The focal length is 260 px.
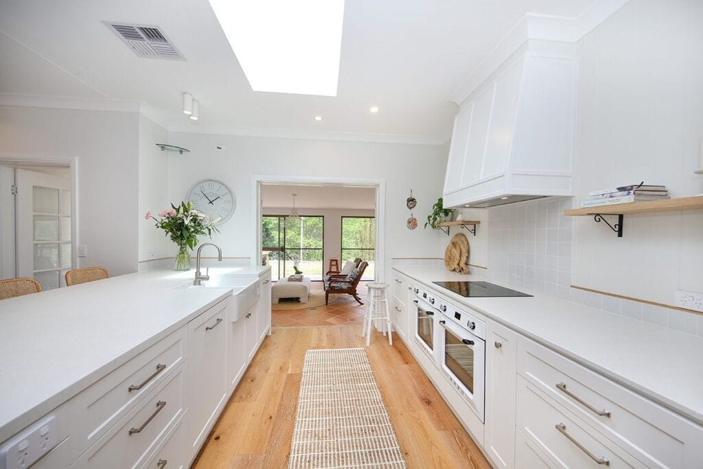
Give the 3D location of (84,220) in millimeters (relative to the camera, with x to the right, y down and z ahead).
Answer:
(-2555, -138, 2506)

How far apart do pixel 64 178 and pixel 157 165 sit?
1.01m

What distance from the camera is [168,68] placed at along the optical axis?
6.57 ft

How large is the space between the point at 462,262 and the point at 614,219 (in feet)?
4.91

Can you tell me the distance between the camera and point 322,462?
4.74ft

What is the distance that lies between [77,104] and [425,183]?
146 inches

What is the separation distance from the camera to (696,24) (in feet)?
3.59

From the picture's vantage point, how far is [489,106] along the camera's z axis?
1.85 m

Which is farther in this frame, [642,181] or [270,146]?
[270,146]

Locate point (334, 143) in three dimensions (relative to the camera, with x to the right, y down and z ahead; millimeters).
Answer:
(-207, -1123, 3217)

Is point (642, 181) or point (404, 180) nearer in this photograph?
point (642, 181)

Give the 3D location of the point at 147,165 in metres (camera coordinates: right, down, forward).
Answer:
(-2.08, -0.70, 2.66)

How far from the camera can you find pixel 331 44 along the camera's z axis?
2066 mm

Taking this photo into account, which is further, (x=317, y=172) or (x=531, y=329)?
(x=317, y=172)

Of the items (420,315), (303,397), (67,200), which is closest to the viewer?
(303,397)

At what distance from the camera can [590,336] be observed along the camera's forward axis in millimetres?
1065

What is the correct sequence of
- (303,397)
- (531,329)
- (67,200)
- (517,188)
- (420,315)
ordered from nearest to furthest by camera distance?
(531,329) → (517,188) → (303,397) → (420,315) → (67,200)

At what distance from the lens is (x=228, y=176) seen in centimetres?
309

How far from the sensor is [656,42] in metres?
1.22

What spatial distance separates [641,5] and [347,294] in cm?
491

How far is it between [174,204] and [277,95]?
1.77 m

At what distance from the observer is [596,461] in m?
0.84

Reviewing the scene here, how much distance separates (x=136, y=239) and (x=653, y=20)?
390cm
